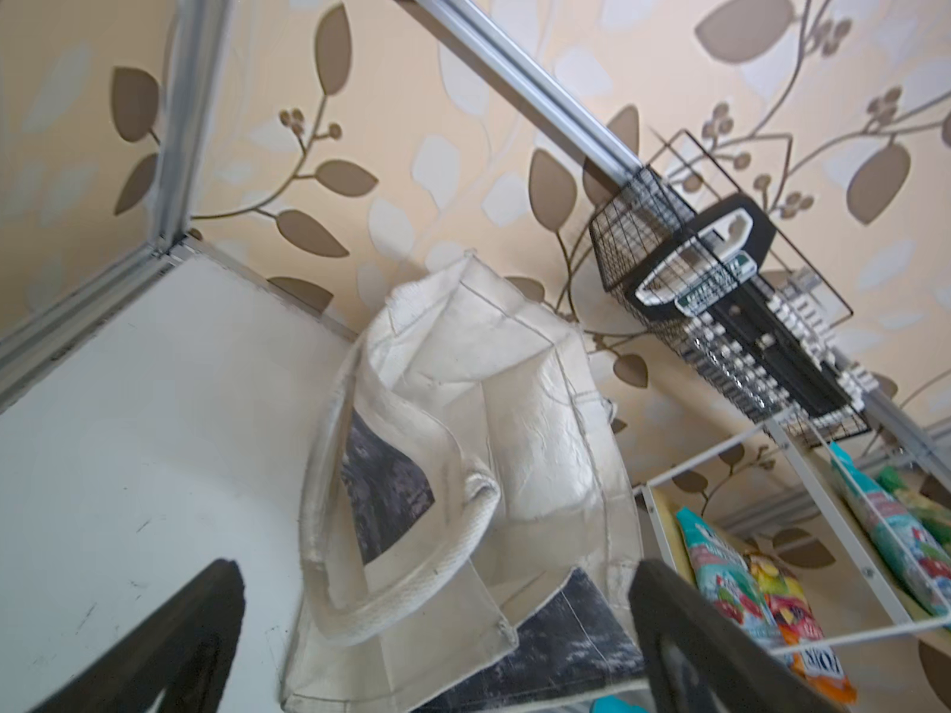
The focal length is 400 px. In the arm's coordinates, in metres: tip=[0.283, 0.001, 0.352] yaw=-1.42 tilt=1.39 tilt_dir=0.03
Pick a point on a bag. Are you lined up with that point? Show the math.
Bag: at (471, 528)
Where the gripper would land if it went straight down: below the picture
Offset right in the picture ≈ 0.076 m
Offset up in the picture ≈ 0.072 m
Picture right, in the arm's axes = (cos(yaw), sin(yaw)) = (cos(-1.42), sin(-1.42)) = (0.150, -0.989)
Picture up, in the arm's axes = (-sin(yaw), cos(yaw)) = (0.989, 0.150)
Move = offset right × picture right + offset up × picture up = 0.076 × (0.150, -0.989) + 0.072 × (0.989, 0.150) = (0.083, -0.064) m
Target = tip + move = (0.283, 0.001) + (0.083, -0.064) = (0.366, -0.063) m
Distance to move = √(0.083² + (-0.064)²) = 0.105 m
Lined up (within 0.02 m)? 0.105 ≥ 0.02, so no
